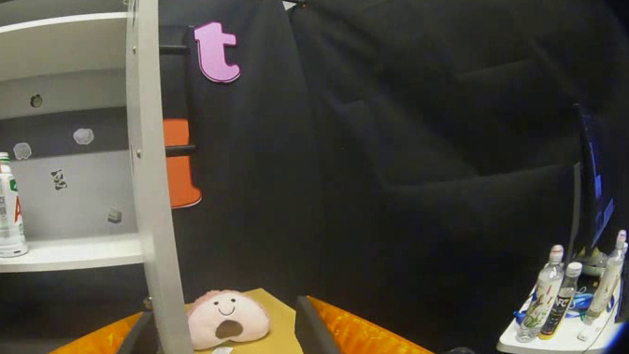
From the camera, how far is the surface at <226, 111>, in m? 0.988m
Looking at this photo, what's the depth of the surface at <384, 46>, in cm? 100.2cm
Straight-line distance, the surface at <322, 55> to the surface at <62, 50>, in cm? 103.0cm
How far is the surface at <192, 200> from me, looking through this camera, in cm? 90.2cm
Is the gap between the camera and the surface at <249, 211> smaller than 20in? no
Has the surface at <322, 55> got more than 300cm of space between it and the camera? no
